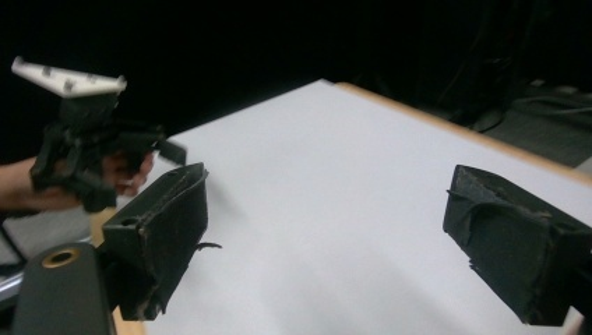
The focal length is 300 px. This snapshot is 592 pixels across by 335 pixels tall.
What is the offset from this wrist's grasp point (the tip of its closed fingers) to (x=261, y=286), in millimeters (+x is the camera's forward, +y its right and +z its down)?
(201, -43, 117)

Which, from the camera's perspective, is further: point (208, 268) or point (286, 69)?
point (286, 69)

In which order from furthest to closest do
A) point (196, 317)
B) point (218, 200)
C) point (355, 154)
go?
point (355, 154) > point (218, 200) > point (196, 317)

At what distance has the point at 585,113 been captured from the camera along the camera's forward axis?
1588 millimetres

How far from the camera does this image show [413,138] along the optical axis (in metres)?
0.494

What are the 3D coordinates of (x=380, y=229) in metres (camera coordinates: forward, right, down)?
(0.353, 0.099, 0.073)

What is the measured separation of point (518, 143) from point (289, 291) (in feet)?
5.324

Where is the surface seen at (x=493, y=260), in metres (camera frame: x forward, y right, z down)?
(0.076, 0.050, 0.023)

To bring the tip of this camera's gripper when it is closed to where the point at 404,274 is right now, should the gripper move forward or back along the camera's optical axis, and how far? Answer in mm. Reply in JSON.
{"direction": "forward", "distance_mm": 192}

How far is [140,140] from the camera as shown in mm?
337

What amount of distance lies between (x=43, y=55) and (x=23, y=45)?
5.1 cm

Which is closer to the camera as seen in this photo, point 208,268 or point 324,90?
point 208,268

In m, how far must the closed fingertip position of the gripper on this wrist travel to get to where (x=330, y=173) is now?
0.339

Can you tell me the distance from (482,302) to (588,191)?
8.64 inches

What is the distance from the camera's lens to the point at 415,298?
0.928 feet

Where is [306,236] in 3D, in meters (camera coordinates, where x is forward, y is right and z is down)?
(0.360, 0.013, 0.082)

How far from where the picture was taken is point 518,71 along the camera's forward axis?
1.417m

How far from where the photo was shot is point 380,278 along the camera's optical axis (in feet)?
0.996

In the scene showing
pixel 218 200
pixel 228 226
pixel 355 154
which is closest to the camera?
pixel 228 226

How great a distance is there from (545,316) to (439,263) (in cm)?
26.8

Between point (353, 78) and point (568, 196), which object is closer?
point (568, 196)

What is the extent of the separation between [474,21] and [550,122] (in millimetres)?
745

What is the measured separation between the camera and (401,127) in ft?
1.730

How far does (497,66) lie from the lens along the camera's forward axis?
1.556 meters

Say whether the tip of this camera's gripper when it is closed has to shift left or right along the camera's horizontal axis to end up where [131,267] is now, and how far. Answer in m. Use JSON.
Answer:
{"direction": "left", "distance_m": 0.043}

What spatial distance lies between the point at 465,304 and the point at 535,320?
245 millimetres

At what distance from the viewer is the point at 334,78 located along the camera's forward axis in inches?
65.09
